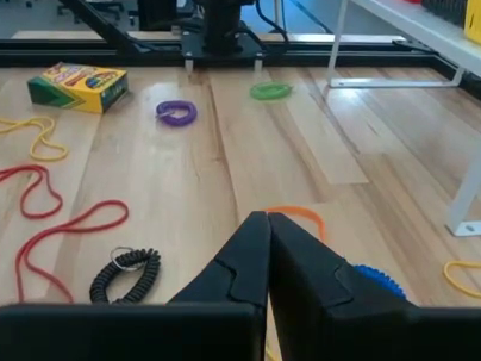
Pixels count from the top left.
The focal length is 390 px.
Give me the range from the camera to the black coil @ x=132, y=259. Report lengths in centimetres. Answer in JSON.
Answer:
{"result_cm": 27.0}
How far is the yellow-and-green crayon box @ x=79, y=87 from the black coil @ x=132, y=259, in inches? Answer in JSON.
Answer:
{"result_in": 10.6}
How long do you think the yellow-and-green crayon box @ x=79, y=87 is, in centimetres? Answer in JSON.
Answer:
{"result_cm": 11.2}
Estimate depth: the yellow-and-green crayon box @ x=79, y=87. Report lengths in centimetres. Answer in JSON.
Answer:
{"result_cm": 45.8}
